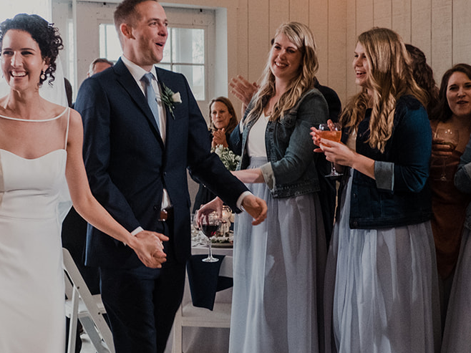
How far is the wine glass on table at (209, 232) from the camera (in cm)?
451.6
